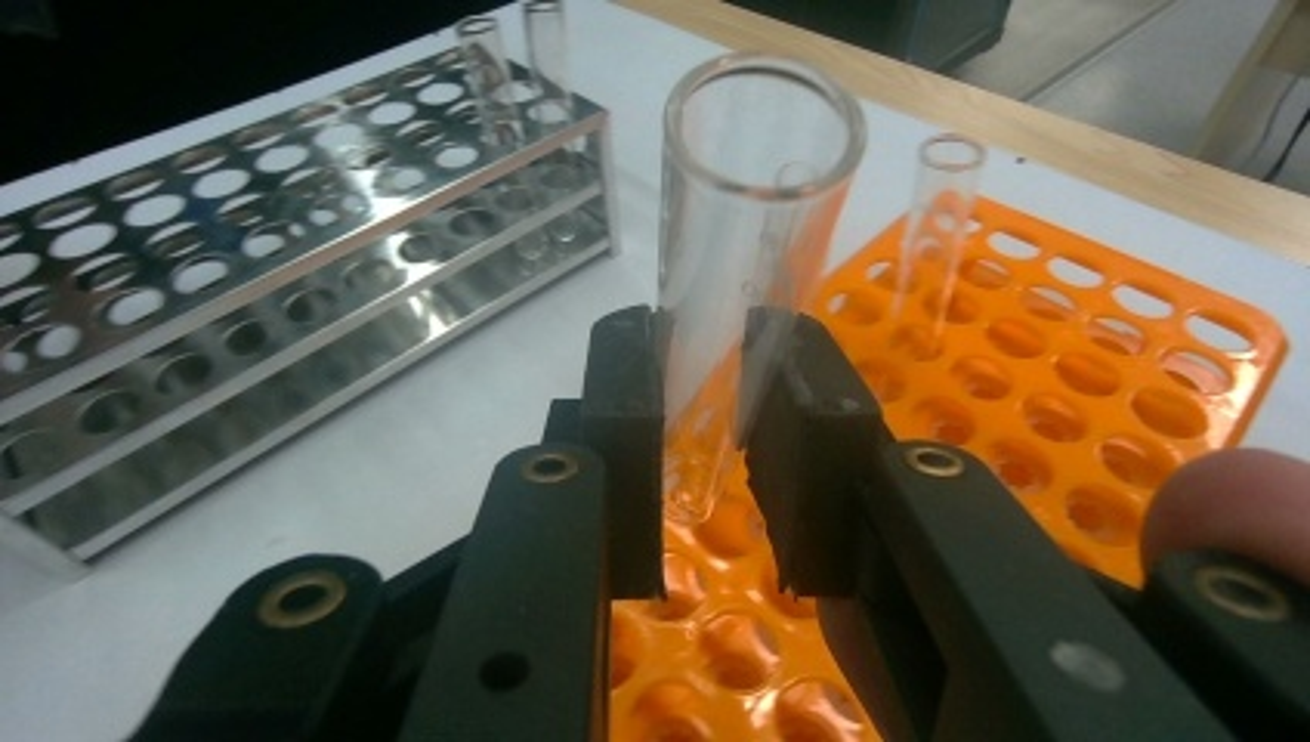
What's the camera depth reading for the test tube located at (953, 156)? 16.5 cm
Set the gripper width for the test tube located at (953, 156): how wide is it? 1.5 cm
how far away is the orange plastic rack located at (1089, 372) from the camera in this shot 20.3 cm
